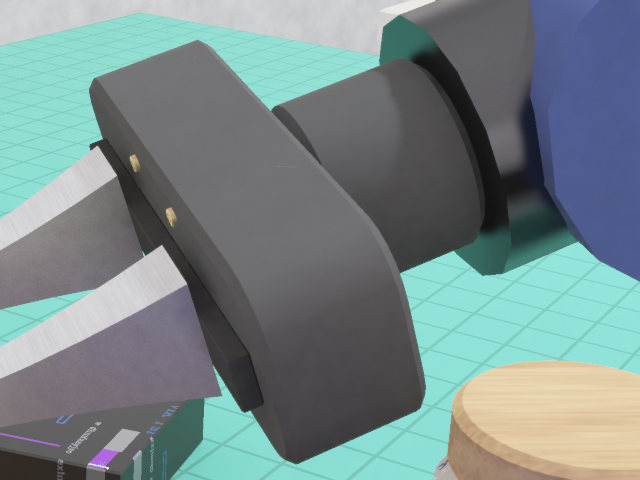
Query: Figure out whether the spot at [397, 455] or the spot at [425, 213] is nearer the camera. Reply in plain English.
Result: In this photo, of the spot at [425, 213] and the spot at [397, 455], the one closer to the camera is the spot at [425, 213].
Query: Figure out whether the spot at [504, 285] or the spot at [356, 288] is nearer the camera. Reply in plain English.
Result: In this photo, of the spot at [356, 288] and the spot at [504, 285], the one closer to the camera is the spot at [356, 288].
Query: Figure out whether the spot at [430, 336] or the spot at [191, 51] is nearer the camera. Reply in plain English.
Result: In this photo, of the spot at [191, 51] and the spot at [430, 336], the one closer to the camera is the spot at [191, 51].
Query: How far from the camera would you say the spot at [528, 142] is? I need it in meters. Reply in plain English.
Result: Seen from the camera, the spot at [528, 142] lies at a depth of 0.396 meters.
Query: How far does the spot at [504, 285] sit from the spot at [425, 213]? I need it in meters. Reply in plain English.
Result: The distance from the spot at [425, 213] to the spot at [504, 285] is 0.414 meters.
